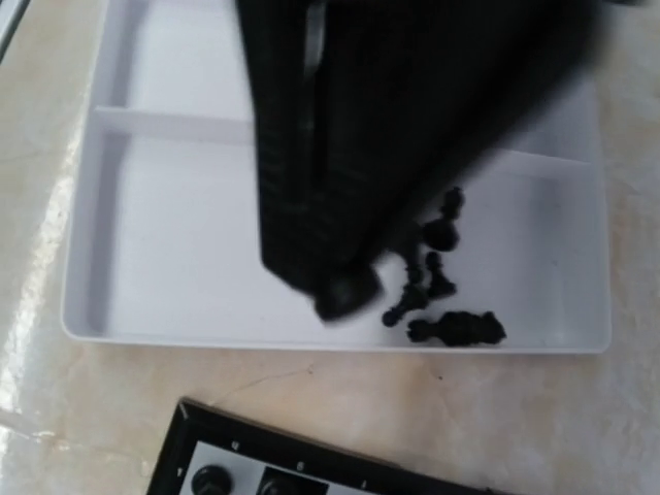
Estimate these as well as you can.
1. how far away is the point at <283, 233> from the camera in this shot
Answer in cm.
10.9 cm
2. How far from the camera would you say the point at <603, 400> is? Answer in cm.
29.1 cm
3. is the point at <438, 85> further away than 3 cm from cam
yes
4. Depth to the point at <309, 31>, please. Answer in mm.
103 mm
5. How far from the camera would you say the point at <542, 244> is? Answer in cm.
29.3 cm
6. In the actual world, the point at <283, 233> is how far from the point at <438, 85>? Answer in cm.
4.7 cm
